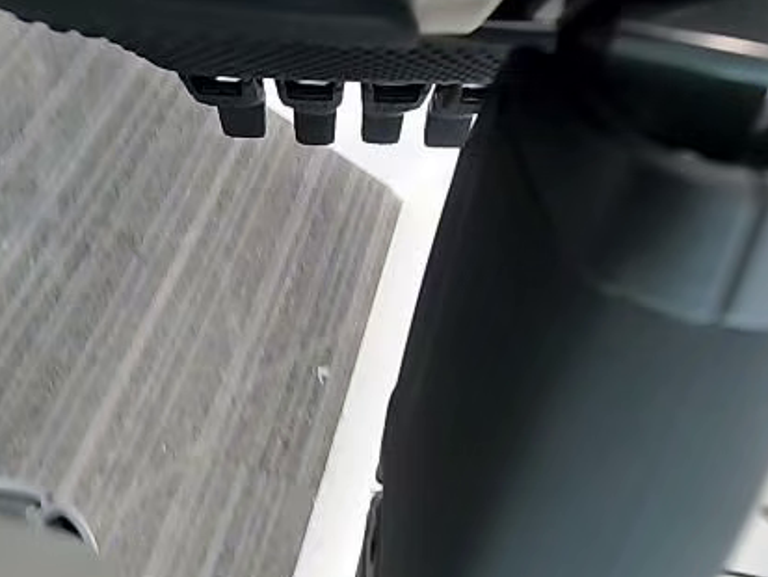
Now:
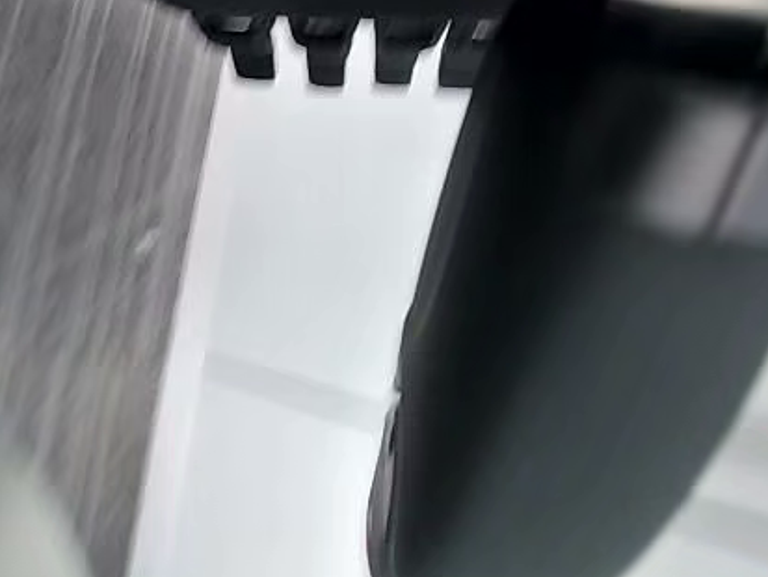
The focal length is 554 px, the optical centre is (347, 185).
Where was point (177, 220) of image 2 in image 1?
[345, 357]
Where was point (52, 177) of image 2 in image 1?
[267, 305]
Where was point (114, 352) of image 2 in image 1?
[285, 469]
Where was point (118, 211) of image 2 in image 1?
[306, 341]
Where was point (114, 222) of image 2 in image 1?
[302, 350]
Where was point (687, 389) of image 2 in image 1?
on the gripper
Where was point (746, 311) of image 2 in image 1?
on the gripper
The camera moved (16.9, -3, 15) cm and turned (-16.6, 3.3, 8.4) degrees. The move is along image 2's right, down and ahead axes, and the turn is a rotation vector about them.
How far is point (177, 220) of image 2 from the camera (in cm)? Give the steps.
In image 1: (345, 357)
Lens distortion: small
Corrected for the turn = (345, 357) rotated by (16.6, -3.3, -8.4) degrees = (326, 193)
Shift in x = 326 - 177 = 149 px
Pixels from centre = 326 - 347 = -21 px
Depth = (focal length · move right - pixels from centre · move ahead) / shift = (554 · 16.9 - (-21) · 15) / 149 = (9362.6 - (-315)) / 149 = 9677.6 / 149 = 65.0 cm
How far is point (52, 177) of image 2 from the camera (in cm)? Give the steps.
In image 1: (267, 305)
Lens distortion: small
Corrected for the turn = (267, 305) rotated by (16.6, -3.3, -8.4) degrees = (243, 156)
Shift in x = 243 - 52 = 191 px
Pixels from centre = 243 - 347 = -104 px
Depth = (focal length · move right - pixels from centre · move ahead) / shift = (554 · 16.9 - (-104) · 15) / 191 = (9362.6 - (-1560)) / 191 = 10922.6 / 191 = 57.2 cm
